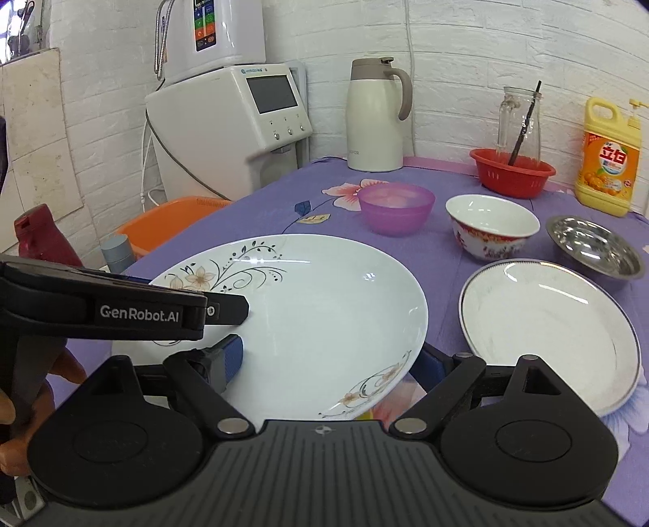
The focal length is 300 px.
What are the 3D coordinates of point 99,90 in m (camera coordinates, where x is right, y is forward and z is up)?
(-0.696, 0.619, 0.535)

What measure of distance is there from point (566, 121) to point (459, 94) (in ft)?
0.883

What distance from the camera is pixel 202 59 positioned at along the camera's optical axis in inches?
22.99

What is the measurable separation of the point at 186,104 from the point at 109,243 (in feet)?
1.395

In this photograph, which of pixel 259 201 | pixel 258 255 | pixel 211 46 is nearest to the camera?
pixel 258 255

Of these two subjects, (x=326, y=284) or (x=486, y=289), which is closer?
(x=326, y=284)

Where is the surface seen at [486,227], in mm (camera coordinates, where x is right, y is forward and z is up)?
(202, 340, 46)

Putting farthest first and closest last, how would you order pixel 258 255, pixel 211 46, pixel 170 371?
1. pixel 211 46
2. pixel 258 255
3. pixel 170 371

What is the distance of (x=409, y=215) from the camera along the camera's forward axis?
34.1 centimetres

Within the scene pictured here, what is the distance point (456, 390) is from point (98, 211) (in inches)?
40.51

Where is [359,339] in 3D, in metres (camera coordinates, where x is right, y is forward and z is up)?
(0.017, 0.143, -0.036)

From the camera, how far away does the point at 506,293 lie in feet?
0.776

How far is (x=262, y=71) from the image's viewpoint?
0.615 m

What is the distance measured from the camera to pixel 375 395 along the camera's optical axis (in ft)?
0.319

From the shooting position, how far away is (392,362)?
0.391ft

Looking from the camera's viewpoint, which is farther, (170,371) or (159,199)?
(159,199)

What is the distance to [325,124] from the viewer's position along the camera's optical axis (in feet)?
2.531

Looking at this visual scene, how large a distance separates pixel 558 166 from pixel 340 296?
27.31 inches

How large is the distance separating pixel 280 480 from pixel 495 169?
1.875 ft

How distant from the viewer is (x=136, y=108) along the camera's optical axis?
2.508ft

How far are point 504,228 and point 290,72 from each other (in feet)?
2.242

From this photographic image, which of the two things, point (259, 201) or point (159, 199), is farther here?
point (159, 199)

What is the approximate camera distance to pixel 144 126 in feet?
2.665
